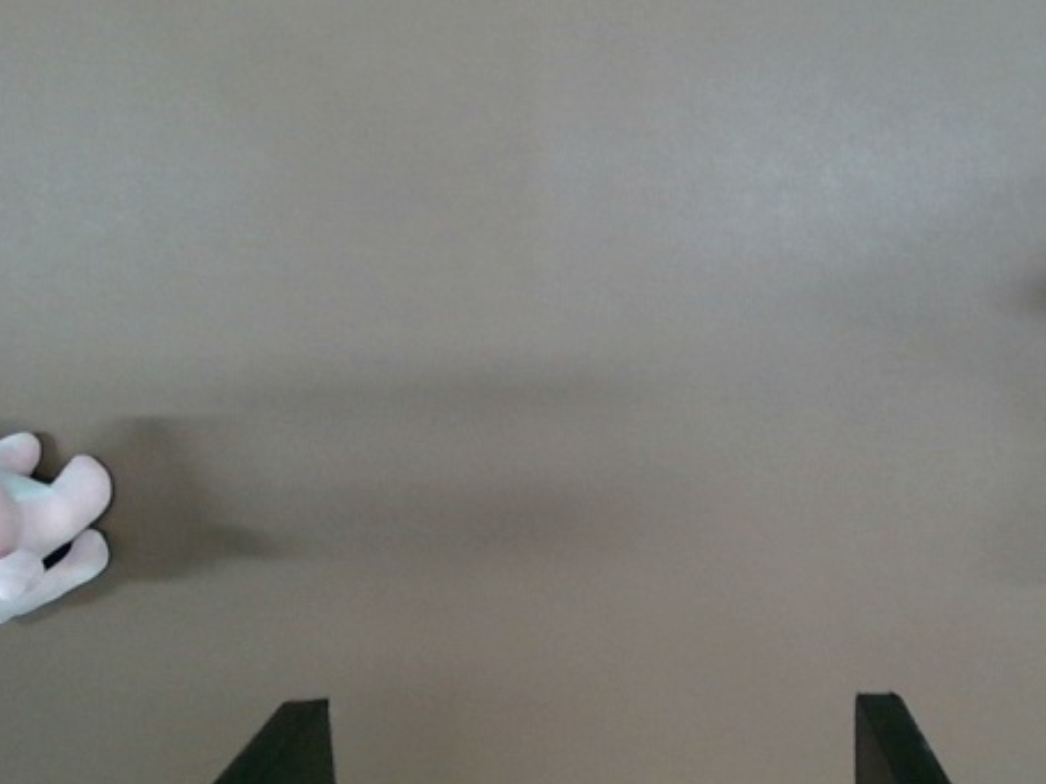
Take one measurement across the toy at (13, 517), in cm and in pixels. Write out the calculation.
Actual span: about 12.4 cm
Edge pixels: (13, 436), (13, 617)
Span in the image = 617 - 436 = 181 px
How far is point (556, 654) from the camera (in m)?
0.65
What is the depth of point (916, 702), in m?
0.64
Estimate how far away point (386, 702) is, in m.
0.66
